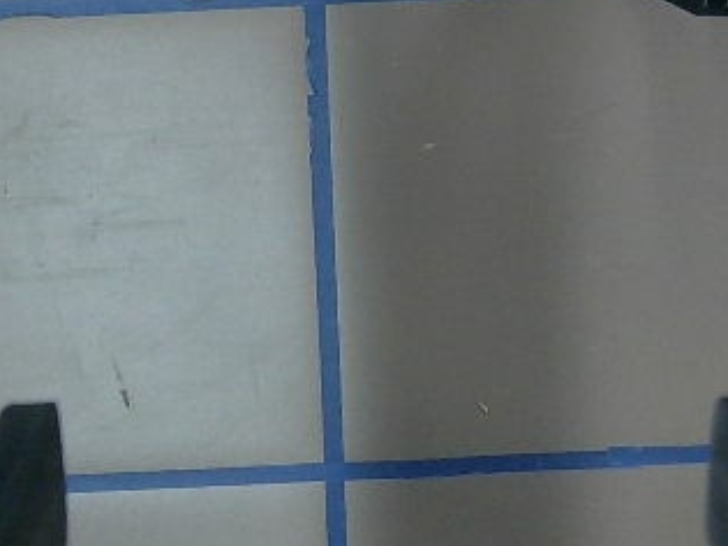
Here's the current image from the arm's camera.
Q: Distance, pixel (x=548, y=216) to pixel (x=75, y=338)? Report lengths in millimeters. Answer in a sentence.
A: The vector from pixel (x=548, y=216) to pixel (x=75, y=338) has a length of 236 mm.
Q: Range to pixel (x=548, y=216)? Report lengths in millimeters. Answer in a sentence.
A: The distance between the camera and pixel (x=548, y=216) comes out to 519 mm.
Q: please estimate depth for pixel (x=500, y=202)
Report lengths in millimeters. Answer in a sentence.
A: From the viewpoint of this photo, pixel (x=500, y=202) is 516 mm away.
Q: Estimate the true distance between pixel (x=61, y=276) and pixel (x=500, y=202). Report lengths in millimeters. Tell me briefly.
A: The estimated distance from pixel (x=500, y=202) to pixel (x=61, y=276) is 213 mm.
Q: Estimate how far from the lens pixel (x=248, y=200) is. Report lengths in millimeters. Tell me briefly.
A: In camera coordinates, pixel (x=248, y=200) has a depth of 510 mm.
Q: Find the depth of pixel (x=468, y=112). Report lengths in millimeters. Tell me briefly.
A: The camera sees pixel (x=468, y=112) at a depth of 502 mm.
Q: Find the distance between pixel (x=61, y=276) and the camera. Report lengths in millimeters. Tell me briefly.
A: The z-distance from the camera to pixel (x=61, y=276) is 517 mm.
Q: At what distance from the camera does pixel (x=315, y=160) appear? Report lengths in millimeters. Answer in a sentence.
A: From the viewpoint of this photo, pixel (x=315, y=160) is 506 mm away.
